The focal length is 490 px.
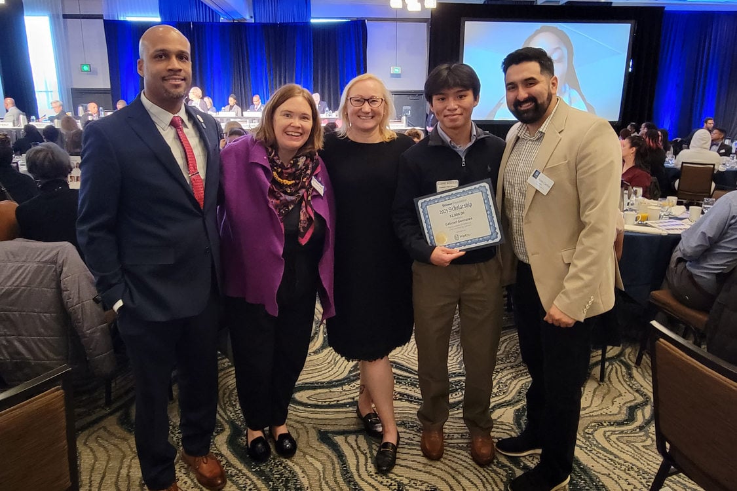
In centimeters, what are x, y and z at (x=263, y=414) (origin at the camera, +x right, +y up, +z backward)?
(-47, -76, -218)

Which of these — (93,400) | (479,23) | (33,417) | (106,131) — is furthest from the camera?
(479,23)

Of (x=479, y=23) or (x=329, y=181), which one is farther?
(x=479, y=23)

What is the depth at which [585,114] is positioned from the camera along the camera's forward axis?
1.68 m

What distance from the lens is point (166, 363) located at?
5.99 feet

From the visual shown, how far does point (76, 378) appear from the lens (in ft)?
7.93

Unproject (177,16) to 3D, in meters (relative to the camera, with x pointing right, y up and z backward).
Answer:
(-4.88, 5.86, -12.41)

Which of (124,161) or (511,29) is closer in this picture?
(124,161)

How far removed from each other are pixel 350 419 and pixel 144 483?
992 mm

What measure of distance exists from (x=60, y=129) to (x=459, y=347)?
23.8 ft

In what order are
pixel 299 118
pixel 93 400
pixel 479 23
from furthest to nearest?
pixel 479 23
pixel 93 400
pixel 299 118

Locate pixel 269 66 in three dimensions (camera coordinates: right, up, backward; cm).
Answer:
(-265, 480, -1303)

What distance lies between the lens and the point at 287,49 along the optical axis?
12.9 meters

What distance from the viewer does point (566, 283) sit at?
1.65 meters

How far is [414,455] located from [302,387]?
89cm

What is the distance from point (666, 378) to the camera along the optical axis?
1.37 metres

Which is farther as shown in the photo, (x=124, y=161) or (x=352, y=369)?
(x=352, y=369)

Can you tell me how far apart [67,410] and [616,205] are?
1659 mm

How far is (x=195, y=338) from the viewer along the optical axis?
189 centimetres

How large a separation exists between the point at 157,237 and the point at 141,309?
0.25 meters

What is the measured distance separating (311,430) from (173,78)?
68.6 inches

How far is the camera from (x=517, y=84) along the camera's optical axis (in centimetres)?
171

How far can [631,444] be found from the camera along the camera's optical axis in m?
2.34
